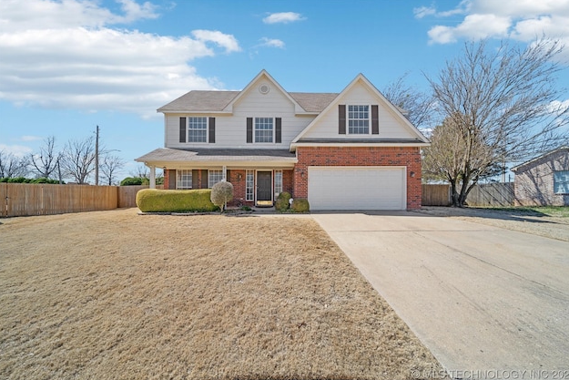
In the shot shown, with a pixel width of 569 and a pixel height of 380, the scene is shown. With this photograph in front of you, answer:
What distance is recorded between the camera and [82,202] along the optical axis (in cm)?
1797

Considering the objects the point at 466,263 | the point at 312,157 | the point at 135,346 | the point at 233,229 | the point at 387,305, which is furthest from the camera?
the point at 312,157

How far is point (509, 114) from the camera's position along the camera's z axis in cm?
1823

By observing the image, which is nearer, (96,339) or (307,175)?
(96,339)

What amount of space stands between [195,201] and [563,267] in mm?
11879

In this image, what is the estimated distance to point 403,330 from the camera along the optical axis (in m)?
4.02

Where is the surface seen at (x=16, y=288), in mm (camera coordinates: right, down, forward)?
(-5020, 1844, 5875)

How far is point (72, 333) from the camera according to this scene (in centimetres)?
436

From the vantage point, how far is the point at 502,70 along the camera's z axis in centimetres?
1844

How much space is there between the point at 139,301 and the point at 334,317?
3082 mm

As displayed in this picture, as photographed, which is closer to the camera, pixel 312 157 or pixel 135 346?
pixel 135 346

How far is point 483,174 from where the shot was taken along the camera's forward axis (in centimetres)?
2375

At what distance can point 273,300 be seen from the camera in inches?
189

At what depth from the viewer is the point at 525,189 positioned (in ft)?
78.5

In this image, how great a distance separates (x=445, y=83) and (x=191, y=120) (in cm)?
1602

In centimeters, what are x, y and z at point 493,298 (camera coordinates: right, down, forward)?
(328, 170, 485)

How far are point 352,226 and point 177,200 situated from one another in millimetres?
7511

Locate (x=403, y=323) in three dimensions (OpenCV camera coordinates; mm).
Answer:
(1603, 1798, 4171)

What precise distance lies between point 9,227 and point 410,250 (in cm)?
1404

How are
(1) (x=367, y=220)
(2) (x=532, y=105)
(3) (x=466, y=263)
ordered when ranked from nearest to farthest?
(3) (x=466, y=263)
(1) (x=367, y=220)
(2) (x=532, y=105)

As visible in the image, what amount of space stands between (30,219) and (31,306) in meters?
11.6

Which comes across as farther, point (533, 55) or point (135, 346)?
point (533, 55)

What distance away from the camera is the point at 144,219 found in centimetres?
1186
